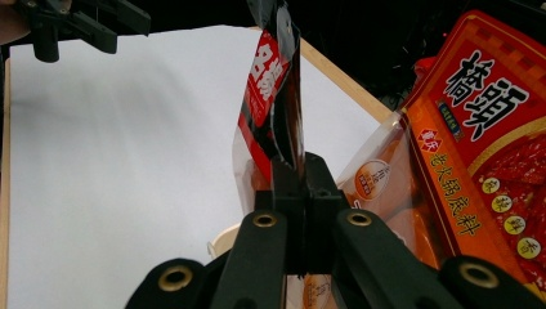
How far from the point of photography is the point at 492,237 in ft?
0.432

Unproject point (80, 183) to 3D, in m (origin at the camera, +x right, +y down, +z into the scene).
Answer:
(-0.224, 0.034, 0.325)

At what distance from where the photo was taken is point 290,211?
0.079 m

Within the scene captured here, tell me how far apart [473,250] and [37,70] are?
1.976 feet

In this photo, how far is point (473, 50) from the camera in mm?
187

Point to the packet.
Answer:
(274, 97)

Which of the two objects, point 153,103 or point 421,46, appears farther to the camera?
point 421,46

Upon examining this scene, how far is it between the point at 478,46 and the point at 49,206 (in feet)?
1.362

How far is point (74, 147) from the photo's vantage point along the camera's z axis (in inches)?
14.09

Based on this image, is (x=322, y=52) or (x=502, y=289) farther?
(x=322, y=52)

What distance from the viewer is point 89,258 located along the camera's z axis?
0.271 m

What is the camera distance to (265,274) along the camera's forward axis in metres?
0.053

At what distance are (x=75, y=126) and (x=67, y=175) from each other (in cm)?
8.7

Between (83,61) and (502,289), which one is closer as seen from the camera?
(502,289)

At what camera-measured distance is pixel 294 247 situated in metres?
0.080

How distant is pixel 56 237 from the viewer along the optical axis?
11.01 inches

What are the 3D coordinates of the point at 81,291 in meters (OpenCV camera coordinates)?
(-0.172, 0.124, 0.251)

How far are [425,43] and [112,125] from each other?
1911mm
